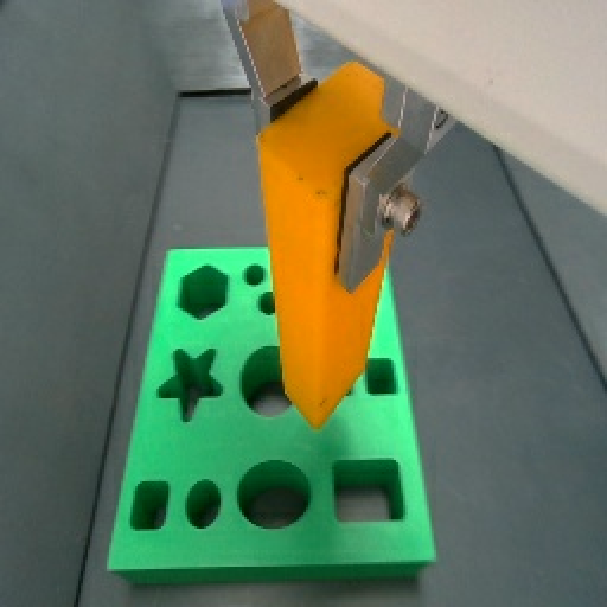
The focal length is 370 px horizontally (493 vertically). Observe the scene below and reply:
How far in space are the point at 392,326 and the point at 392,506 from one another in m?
0.12

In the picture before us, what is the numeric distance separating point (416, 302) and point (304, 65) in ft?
1.25

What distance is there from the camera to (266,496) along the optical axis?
0.32 m

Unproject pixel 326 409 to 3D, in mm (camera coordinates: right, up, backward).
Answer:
(18, -46, -222)

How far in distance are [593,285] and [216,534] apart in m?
0.43

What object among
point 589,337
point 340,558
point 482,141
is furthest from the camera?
point 482,141

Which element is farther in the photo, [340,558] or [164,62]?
[164,62]

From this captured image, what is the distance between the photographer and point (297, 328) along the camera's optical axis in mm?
173

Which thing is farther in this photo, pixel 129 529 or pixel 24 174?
pixel 24 174

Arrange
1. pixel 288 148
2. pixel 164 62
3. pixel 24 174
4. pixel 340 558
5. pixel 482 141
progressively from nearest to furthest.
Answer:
pixel 288 148 → pixel 340 558 → pixel 24 174 → pixel 482 141 → pixel 164 62

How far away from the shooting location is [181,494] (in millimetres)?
278

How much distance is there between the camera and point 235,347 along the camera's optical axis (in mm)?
338

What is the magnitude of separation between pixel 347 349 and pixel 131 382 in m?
0.27

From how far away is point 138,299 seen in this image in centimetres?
42.5

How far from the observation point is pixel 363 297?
0.17m

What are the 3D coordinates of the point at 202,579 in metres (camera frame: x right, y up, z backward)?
(-0.071, -0.156, -0.279)

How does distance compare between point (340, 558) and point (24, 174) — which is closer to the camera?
point (340, 558)

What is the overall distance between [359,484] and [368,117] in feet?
0.84

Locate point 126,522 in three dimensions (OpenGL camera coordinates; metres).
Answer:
(-0.124, -0.119, -0.268)

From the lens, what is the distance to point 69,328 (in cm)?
35.0

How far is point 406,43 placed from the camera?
70 mm

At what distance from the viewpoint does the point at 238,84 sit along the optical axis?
24.49 inches

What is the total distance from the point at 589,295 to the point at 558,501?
0.608 ft
